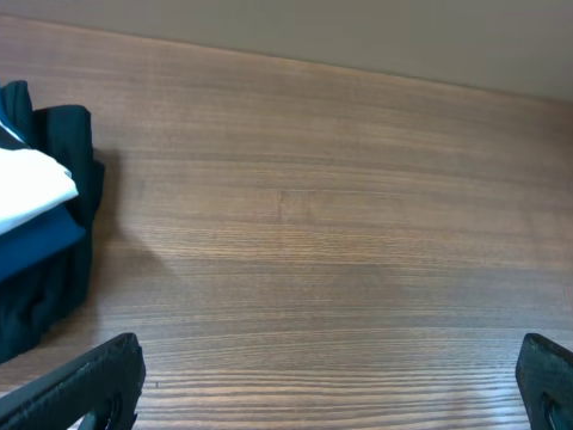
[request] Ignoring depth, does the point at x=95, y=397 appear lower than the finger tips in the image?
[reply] Yes.
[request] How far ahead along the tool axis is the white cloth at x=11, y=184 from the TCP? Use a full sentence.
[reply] Looking down the gripper's axis, the fingertips are behind the white cloth by 0.189 m.
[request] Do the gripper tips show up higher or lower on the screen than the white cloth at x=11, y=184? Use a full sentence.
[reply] In the shot, the gripper tips appear lower than the white cloth at x=11, y=184.
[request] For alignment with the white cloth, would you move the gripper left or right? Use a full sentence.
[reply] In this image, the white cloth sits on the gripper's left.
